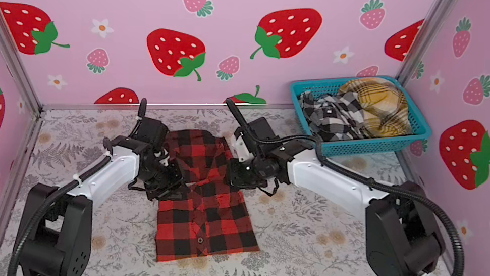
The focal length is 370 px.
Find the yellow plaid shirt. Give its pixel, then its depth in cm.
(385, 111), 108.7 cm
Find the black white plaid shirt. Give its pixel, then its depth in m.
(339, 117), 1.076 m
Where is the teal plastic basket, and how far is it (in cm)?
(365, 115), 110.2 cm
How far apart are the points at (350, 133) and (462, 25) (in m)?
0.375
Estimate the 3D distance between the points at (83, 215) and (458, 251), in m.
0.464
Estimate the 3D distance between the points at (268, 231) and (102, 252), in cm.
42.6
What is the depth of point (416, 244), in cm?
52.4
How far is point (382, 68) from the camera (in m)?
1.162
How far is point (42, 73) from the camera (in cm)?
115.8
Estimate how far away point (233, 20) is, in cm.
104.0
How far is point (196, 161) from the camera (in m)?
1.078
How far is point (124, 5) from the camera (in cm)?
98.8
